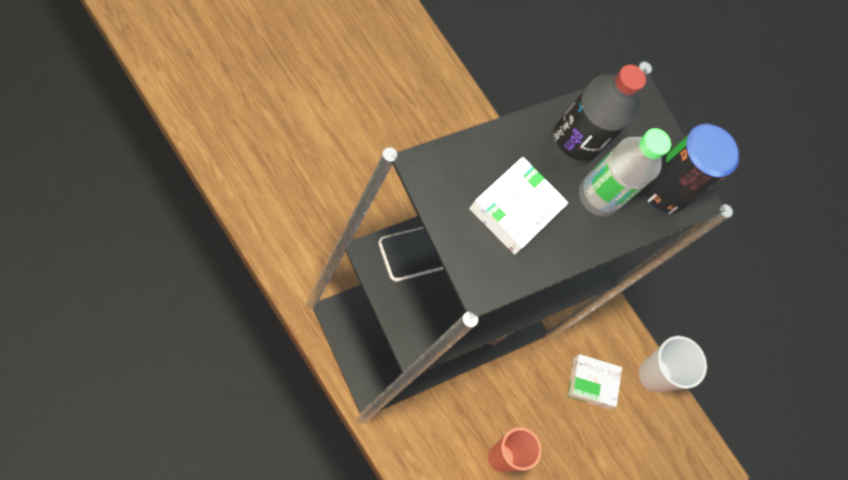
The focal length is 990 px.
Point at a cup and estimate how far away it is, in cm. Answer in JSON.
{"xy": [675, 364], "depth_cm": 182.2}
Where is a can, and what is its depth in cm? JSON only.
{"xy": [692, 168], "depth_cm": 112.6}
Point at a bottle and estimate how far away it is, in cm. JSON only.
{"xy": [623, 172], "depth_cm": 110.6}
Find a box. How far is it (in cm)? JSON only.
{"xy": [518, 205], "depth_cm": 114.7}
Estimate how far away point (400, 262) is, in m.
1.44
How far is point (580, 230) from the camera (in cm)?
118.8
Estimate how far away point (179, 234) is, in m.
2.36
